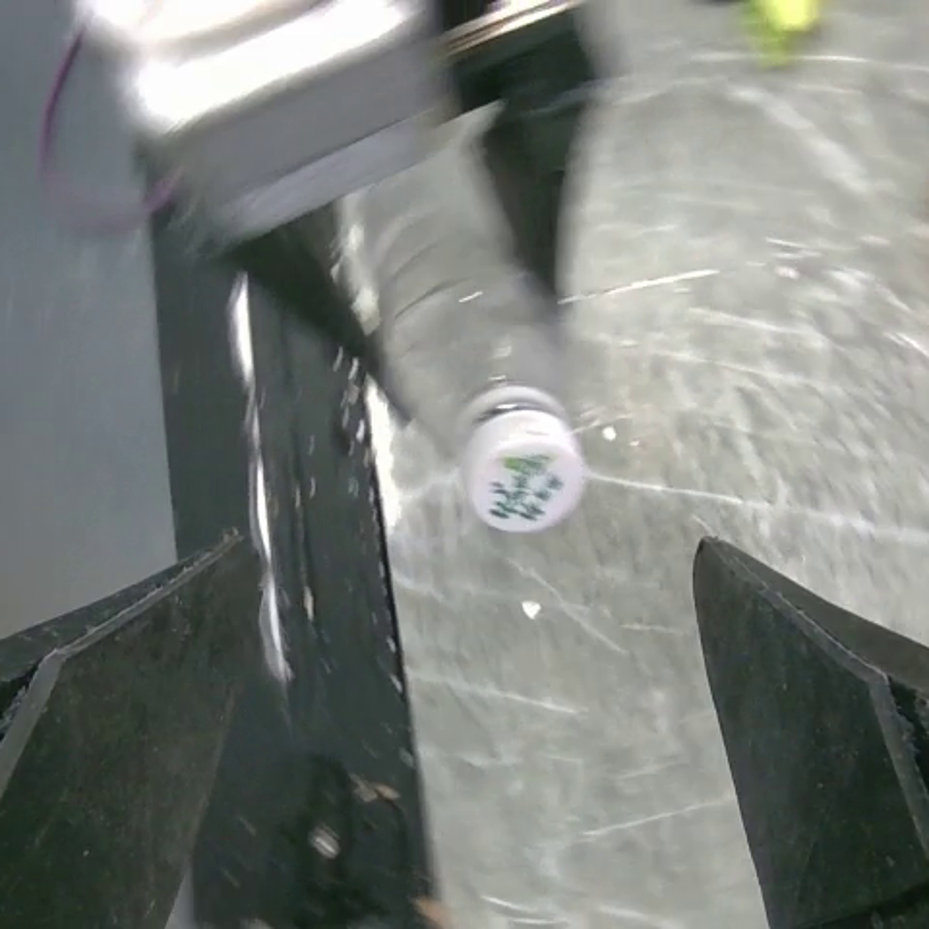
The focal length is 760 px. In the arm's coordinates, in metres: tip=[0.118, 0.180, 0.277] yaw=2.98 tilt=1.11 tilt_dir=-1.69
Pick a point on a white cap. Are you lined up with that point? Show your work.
White cap: at (523, 471)
Going straight down, the gripper lands at: (539, 610)
Error right in the picture ≈ 0.007 m (measured parallel to the ground, though from here the point appears left of the landing spot)
Error up in the picture ≈ 0.023 m
Picture right, in the arm's axes = (cos(yaw), sin(yaw)) = (cos(2.98), sin(2.98)) = (-0.987, 0.161)
Picture up, in the arm's axes = (-sin(yaw), cos(yaw)) = (-0.161, -0.987)
Move = error right × picture right + error up × picture up = 0.007 × (-0.987, 0.161) + 0.023 × (-0.161, -0.987) = (-0.011, -0.022) m
Target = tip + move = (0.118, 0.180) + (-0.011, -0.022) = (0.107, 0.158) m
Length of the move = √((-0.011)² + (-0.022)²) = 0.025 m
Lined up (within 0.02 m)? 0.025 ≥ 0.02, so no
